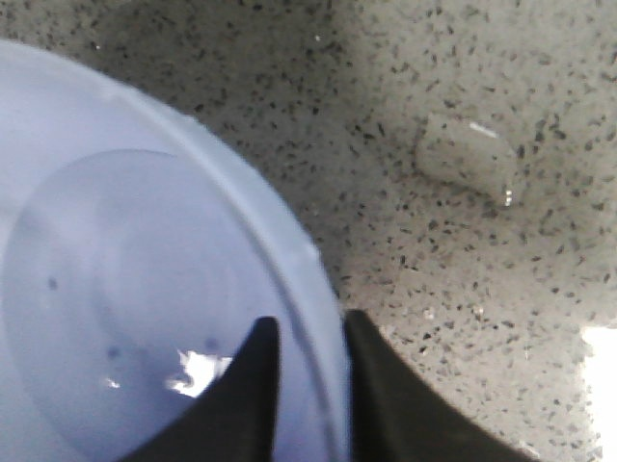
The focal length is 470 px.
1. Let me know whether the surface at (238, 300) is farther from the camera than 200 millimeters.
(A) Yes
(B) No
(B)
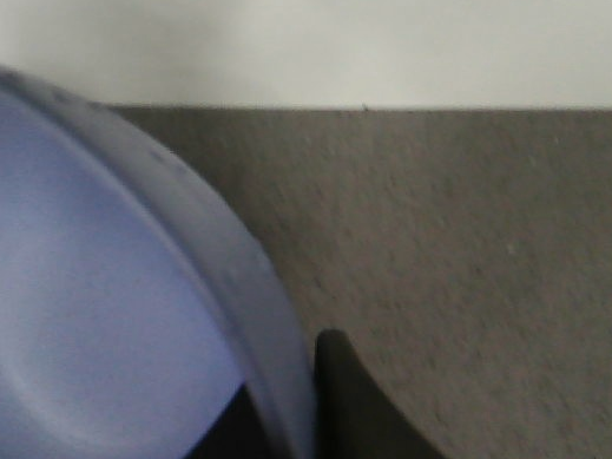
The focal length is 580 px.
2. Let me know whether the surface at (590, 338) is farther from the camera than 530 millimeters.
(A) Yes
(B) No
(B)
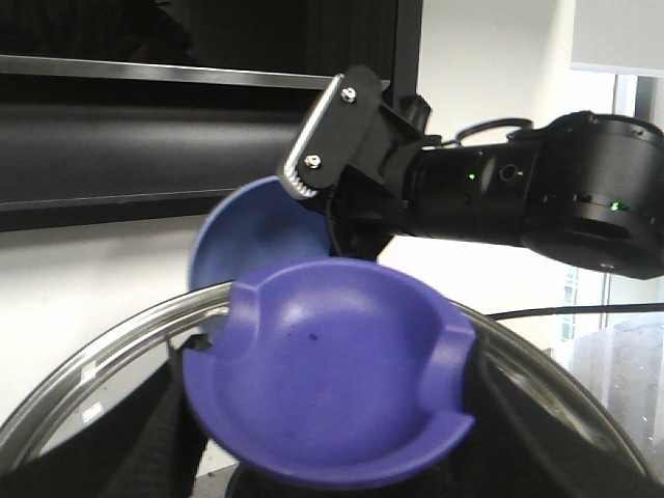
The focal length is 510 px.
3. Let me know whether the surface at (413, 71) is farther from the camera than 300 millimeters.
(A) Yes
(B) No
(A)
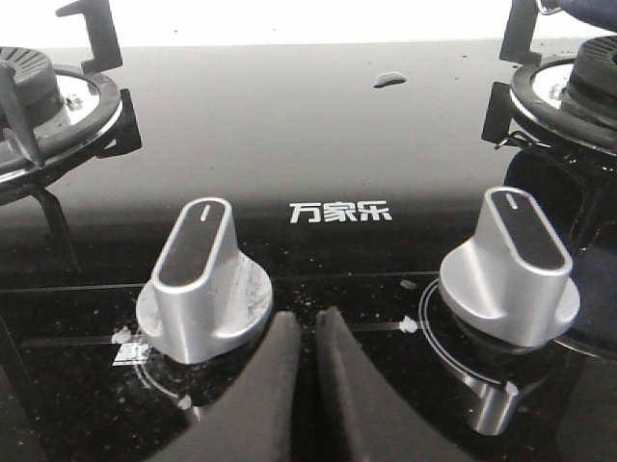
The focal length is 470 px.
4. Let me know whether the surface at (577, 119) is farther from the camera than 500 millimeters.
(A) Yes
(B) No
(B)
